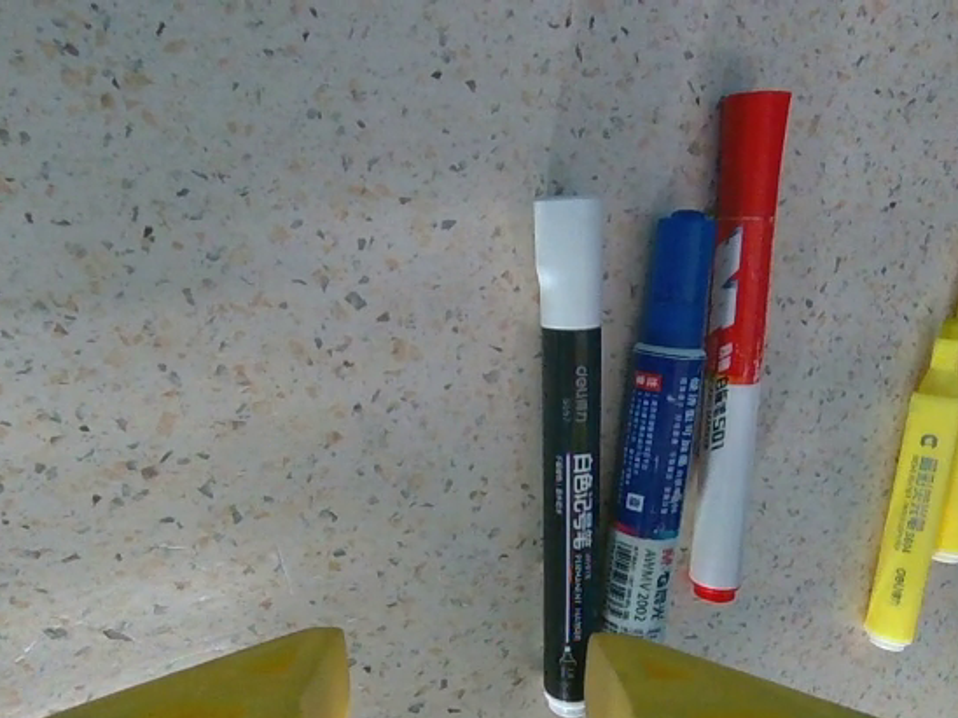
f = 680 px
To move the blue marker at column 645, row 507 toward the frame edge it is already nearest, should the wrist yaw right or left?
left

If the red cap at column 754, row 158 were knocked directly away from the white cap at column 570, row 262, would it slide toward the right or left edge of the picture?
right

If something is placed just right of the red cap at column 754, row 158 in the picture, is it on the side of the red cap at column 754, row 158 that faces the black-barrelled marker at column 570, row 507?
no

As the wrist camera sees it, which direction, right or left, takes the gripper away from contact with the blue marker at column 645, row 507?
left

Suppose the lens faces south horizontally: is the white-barrelled marker at column 722, row 490 more to the east or west of the image centre?
west

